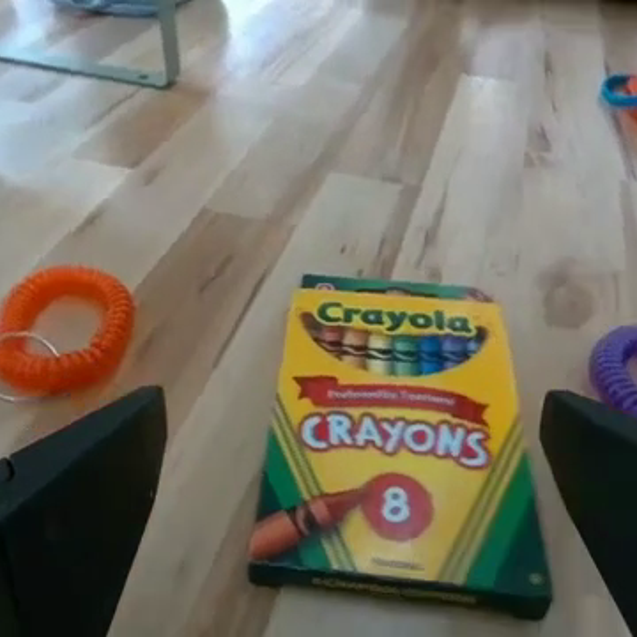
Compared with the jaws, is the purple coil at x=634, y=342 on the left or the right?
Right
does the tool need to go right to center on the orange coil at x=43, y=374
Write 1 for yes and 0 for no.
0
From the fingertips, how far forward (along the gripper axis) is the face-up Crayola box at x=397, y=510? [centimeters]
About 2.0cm
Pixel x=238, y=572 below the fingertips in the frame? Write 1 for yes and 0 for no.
1
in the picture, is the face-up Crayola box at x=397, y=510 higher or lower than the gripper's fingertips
Lower
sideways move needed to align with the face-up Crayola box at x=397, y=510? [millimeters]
13mm to the right
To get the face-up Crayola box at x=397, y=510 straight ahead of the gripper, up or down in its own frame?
Down
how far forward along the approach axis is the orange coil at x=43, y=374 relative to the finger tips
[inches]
About 2.4in
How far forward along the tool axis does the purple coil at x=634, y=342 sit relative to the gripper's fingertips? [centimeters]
About 7.7cm
